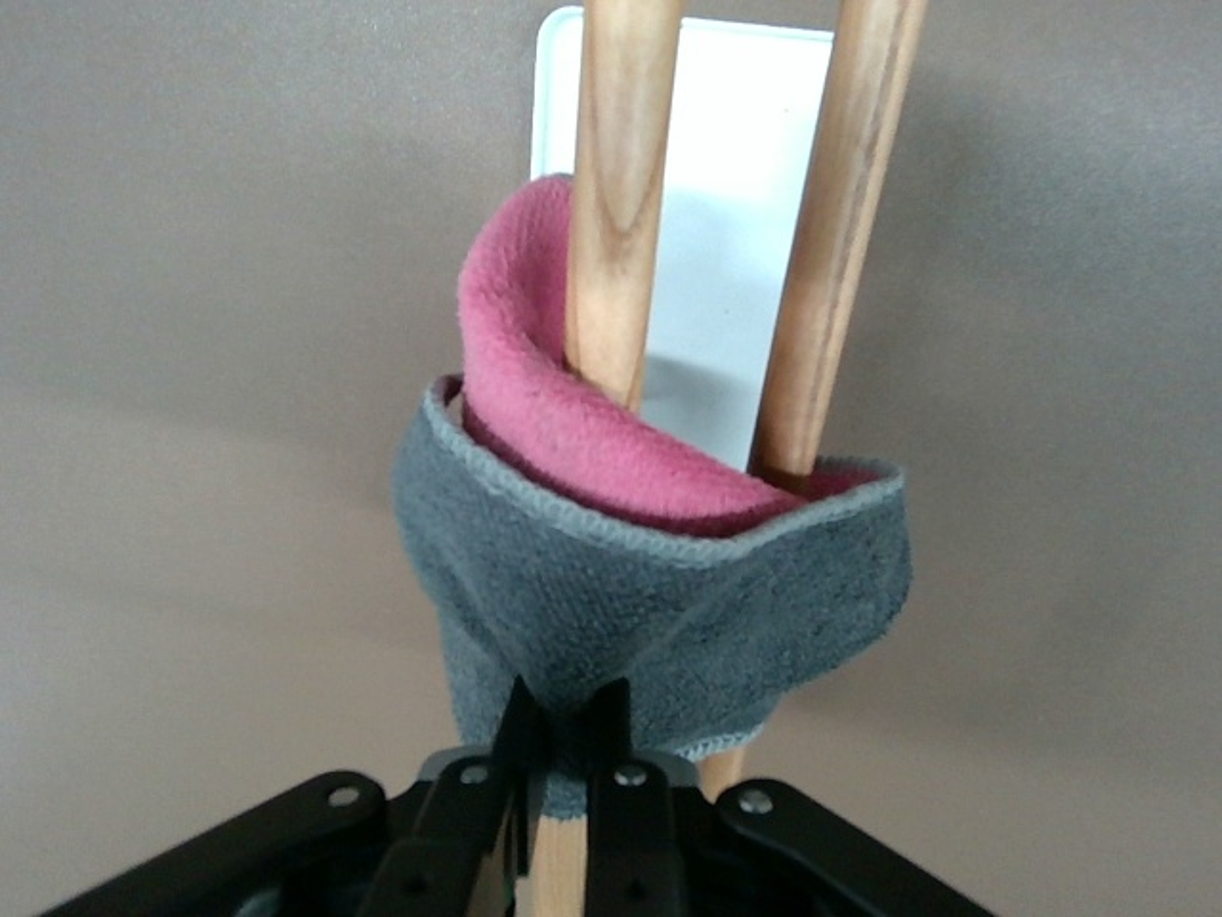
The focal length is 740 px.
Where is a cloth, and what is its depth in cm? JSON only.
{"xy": [587, 553], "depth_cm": 12.4}
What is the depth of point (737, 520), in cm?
13.4
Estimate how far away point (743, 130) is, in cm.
23.0
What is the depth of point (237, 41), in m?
0.231
